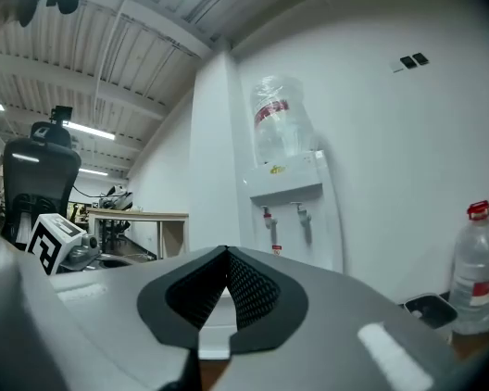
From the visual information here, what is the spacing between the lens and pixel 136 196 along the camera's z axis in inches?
125.81

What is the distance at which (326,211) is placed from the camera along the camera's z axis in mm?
372

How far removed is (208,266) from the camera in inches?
3.36

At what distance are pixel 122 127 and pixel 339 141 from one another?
13.653ft

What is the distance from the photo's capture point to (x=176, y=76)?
5.418ft

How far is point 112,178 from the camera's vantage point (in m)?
3.858

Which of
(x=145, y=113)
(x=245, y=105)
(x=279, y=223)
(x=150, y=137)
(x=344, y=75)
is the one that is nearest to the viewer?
(x=279, y=223)

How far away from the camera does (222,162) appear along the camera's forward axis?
909mm

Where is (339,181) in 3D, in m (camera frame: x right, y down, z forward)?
(0.531, -0.063, 0.703)

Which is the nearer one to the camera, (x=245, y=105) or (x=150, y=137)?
(x=245, y=105)

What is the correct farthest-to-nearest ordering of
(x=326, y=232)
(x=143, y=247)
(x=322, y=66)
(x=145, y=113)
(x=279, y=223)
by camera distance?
(x=143, y=247) > (x=145, y=113) > (x=322, y=66) > (x=279, y=223) > (x=326, y=232)

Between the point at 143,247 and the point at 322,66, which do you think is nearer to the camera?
the point at 322,66

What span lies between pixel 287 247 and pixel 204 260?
1.374 ft

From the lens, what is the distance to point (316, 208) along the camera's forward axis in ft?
1.337

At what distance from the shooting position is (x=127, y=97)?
1.543 m

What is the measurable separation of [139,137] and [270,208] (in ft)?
13.575

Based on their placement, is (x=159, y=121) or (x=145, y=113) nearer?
(x=145, y=113)

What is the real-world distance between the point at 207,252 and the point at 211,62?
1.944m

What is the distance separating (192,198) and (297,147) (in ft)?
2.896

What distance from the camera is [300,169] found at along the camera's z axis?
1.343ft

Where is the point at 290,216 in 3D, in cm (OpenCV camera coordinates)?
(15.3, 6.9, 45.3)

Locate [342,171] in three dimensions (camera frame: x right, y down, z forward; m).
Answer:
(0.547, -0.124, 0.699)

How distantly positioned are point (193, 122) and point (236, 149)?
685 millimetres
